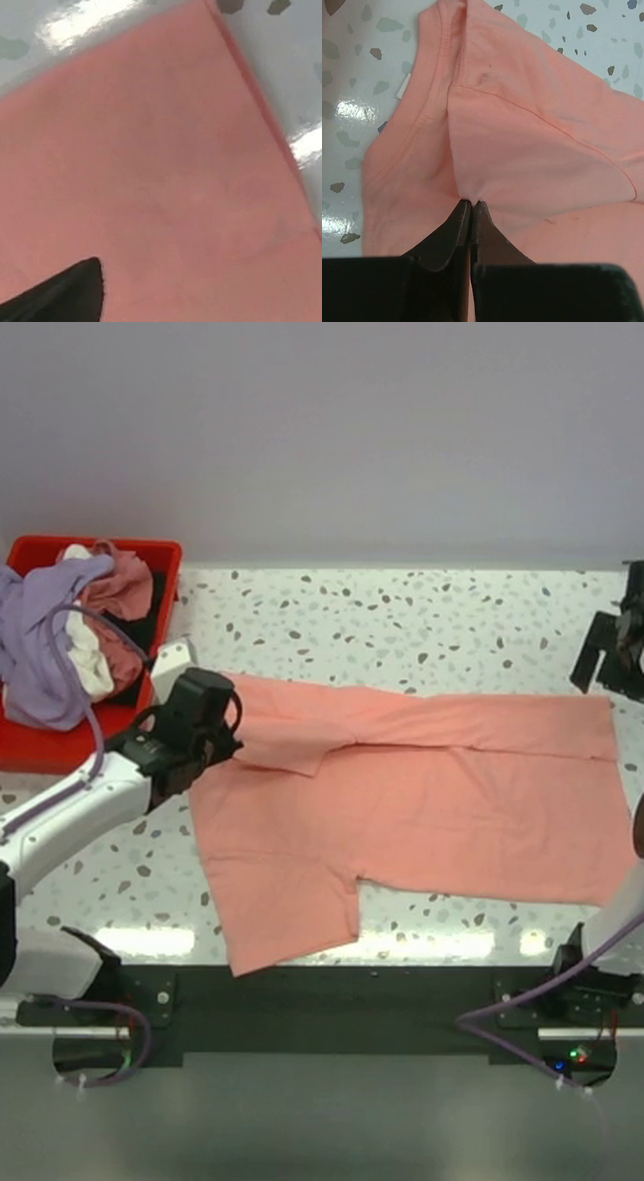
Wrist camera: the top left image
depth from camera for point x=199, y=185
24.6 cm from the camera.
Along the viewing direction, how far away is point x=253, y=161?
Depth: 24.2 cm.
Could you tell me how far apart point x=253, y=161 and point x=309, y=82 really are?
My estimate is 4.3 cm.
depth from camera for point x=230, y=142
Point x=230, y=142 sits about 24.0 cm away.
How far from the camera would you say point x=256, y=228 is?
It's about 25.1 cm away.
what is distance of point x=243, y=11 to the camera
Point x=243, y=11 sits about 22.5 cm away.
